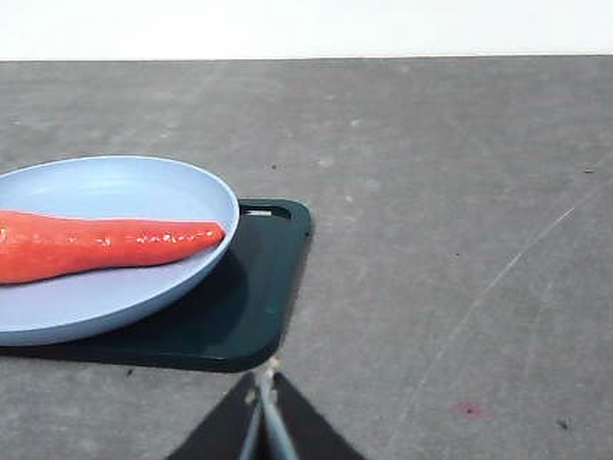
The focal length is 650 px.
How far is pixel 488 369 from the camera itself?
1.009 ft

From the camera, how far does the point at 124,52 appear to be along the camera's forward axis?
78.3cm

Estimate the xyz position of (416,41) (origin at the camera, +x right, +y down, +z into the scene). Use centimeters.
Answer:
(11.9, -20.7, 73.7)

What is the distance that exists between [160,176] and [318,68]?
336mm

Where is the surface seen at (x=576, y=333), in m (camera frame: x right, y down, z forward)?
(0.132, 0.051, 0.329)

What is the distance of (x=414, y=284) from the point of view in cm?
36.8

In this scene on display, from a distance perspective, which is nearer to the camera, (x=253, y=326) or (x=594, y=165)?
(x=253, y=326)

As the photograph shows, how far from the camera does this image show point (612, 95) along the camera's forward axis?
0.615m

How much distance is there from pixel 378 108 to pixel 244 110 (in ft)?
0.413

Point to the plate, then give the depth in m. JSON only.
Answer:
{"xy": [152, 185], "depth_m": 0.440}

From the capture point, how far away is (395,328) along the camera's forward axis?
1.101ft

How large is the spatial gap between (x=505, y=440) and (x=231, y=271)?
174mm

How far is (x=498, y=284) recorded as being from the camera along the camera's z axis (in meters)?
0.366

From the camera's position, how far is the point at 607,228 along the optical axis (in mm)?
413

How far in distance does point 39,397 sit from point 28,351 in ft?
0.120

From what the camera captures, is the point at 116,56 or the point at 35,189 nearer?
the point at 35,189

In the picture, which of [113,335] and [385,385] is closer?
[385,385]

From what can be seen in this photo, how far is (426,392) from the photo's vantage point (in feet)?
0.971
